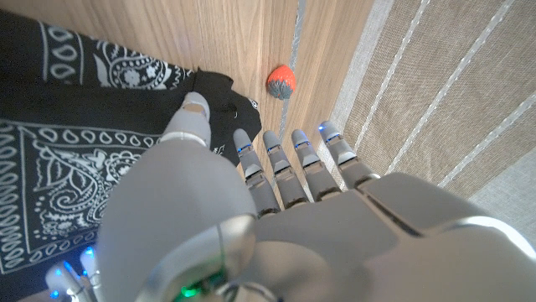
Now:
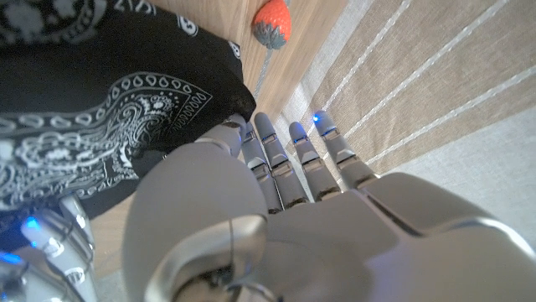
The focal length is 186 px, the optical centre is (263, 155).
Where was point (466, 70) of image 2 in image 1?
[483, 91]
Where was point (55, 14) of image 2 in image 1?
[146, 75]
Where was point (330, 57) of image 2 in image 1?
[345, 112]
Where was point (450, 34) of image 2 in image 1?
[450, 67]
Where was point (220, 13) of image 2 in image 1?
[241, 77]
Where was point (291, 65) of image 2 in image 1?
[308, 121]
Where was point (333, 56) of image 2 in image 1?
[347, 110]
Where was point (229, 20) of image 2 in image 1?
[247, 83]
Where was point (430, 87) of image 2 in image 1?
[453, 115]
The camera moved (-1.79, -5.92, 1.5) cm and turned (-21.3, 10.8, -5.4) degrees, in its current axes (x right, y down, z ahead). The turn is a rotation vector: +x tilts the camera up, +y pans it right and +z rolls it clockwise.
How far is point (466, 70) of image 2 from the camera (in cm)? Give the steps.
Same point in image 1: (483, 91)
Lens distortion: small, but non-square pixels can throw off triangulation
Estimated depth ~ 34.0 cm
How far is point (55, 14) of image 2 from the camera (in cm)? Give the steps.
Same point in image 1: (146, 75)
Lens distortion: small, but non-square pixels can throw off triangulation
Estimated depth ~ 8.4 cm
